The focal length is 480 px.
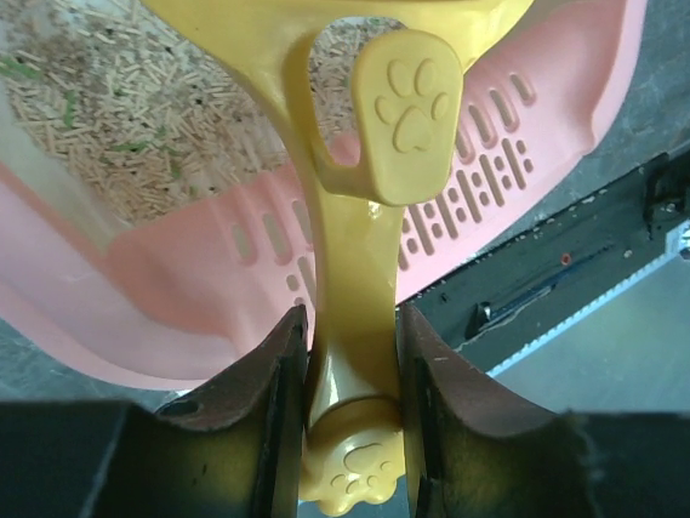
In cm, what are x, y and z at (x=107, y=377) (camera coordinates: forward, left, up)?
(16.6, 8.2, -4.1)

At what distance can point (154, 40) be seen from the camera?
20.5 centimetres

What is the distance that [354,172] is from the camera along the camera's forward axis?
0.092m

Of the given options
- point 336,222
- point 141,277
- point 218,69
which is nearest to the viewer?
point 336,222

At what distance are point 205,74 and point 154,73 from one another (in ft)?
0.072

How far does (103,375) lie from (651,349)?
0.588 meters

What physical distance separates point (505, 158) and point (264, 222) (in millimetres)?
107

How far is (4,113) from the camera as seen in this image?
0.191m

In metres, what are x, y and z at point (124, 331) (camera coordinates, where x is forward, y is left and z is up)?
(0.146, 0.067, -0.022)

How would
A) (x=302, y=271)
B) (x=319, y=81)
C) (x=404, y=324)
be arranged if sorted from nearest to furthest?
(x=404, y=324), (x=302, y=271), (x=319, y=81)

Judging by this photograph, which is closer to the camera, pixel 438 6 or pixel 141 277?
pixel 438 6

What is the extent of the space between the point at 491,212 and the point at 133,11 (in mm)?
173

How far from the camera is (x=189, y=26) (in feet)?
0.263

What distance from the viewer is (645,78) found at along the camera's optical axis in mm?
356

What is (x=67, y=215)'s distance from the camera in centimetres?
20.8

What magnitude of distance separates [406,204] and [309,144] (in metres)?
0.022

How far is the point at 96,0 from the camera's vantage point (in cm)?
19.1

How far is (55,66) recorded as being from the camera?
0.636 ft

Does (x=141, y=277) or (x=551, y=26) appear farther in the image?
(x=551, y=26)

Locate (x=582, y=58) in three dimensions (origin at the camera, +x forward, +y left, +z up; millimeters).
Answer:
(196, -101, 85)

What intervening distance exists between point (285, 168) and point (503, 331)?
0.935 feet

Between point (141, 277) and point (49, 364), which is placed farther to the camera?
point (49, 364)

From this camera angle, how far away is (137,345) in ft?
0.493
